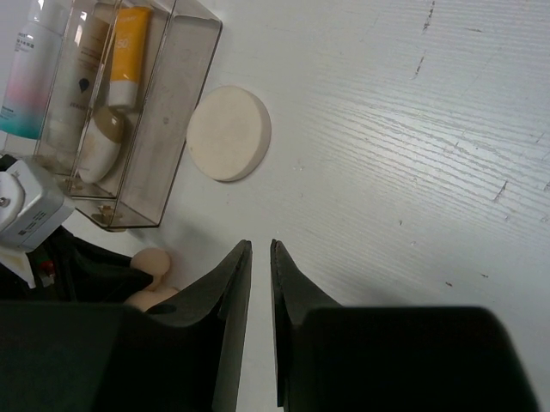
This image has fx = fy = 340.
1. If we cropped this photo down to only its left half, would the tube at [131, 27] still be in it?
Yes
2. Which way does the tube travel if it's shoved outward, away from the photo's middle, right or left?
Left
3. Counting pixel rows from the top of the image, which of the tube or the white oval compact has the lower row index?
The tube
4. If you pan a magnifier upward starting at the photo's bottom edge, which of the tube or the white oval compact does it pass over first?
The white oval compact
